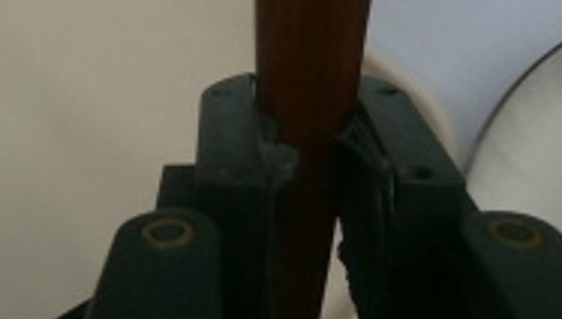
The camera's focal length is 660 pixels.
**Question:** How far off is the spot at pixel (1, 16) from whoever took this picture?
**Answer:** Around 10.0 inches.

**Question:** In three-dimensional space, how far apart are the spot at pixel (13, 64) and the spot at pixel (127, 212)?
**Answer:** Roughly 3.0 inches.

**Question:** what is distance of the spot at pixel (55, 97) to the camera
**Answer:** I'd say 9.8 inches.

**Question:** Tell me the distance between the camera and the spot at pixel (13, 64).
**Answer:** Roughly 9.9 inches.

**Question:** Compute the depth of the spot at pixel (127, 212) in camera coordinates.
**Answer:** Maybe 9.5 inches.

